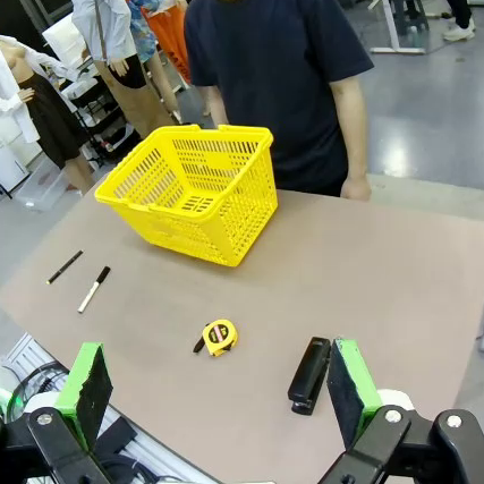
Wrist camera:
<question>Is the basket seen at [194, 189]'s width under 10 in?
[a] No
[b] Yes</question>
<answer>a</answer>
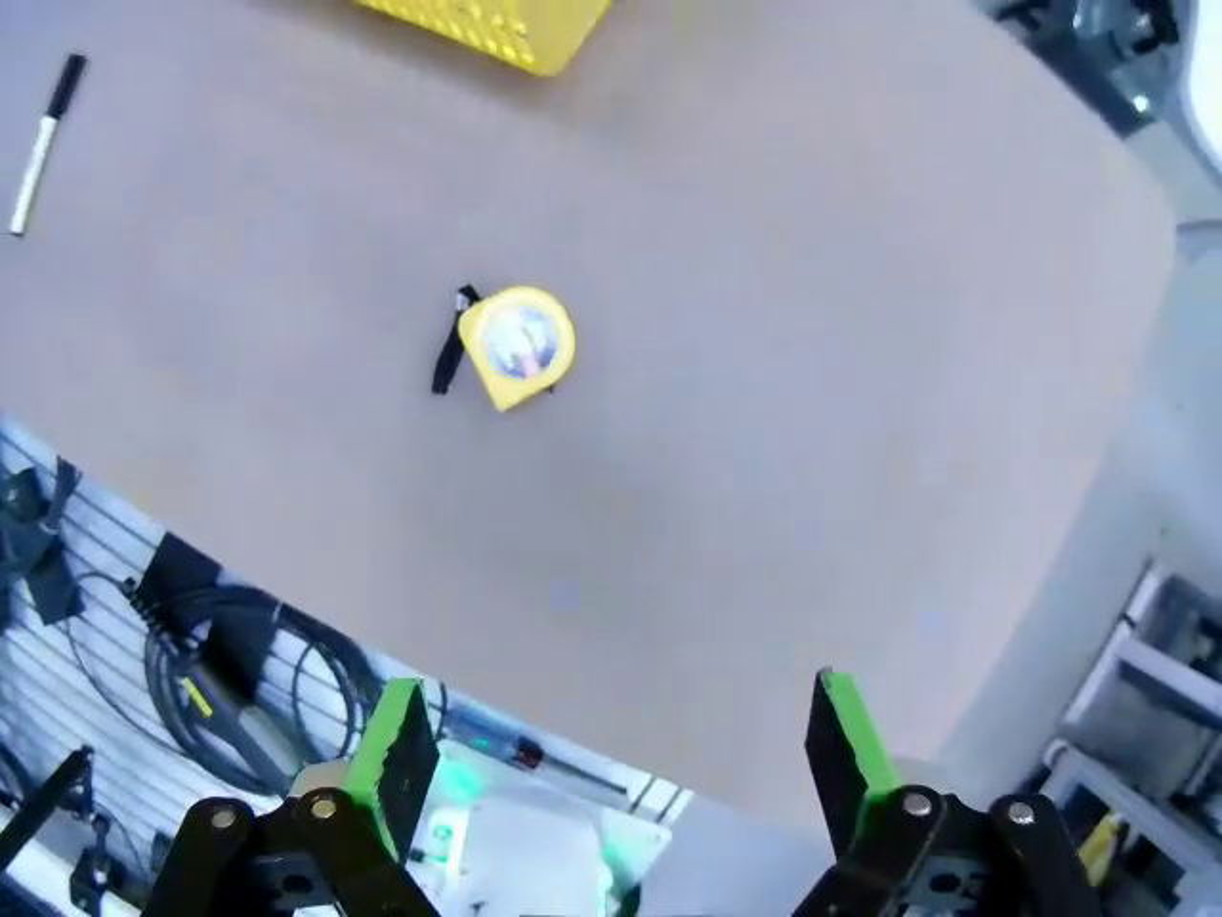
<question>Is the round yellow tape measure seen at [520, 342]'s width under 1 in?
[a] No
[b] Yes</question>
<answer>a</answer>
